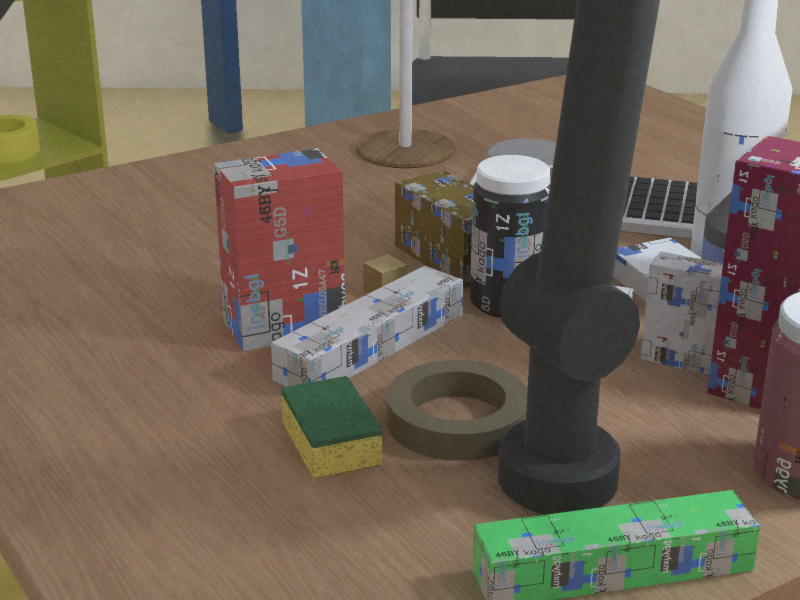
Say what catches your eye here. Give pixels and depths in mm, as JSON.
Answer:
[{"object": "jar", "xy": [505, 223], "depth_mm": 1183}, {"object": "sponge", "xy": [331, 426], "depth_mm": 1003}]

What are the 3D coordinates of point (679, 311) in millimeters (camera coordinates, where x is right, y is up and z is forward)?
(235, -10, 1127)

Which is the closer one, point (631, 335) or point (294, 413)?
point (631, 335)

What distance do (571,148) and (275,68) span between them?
369.7 centimetres

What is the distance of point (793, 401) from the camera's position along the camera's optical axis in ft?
3.095

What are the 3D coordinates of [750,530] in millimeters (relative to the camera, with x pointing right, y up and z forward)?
(232, -153, 886)

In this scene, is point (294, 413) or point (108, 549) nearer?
point (108, 549)

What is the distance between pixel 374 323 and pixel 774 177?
351 millimetres

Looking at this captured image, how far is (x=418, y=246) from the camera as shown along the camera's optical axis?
1335mm

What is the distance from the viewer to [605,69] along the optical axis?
2.741 feet

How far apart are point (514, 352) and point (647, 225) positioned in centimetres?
29.8

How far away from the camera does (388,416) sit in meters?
1.055

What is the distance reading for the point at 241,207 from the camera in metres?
1.114

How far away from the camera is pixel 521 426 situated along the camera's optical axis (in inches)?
39.39

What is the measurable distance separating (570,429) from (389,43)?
9.135 feet

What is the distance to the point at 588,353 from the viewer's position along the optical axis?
904 mm

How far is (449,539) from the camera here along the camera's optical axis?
36.78 inches
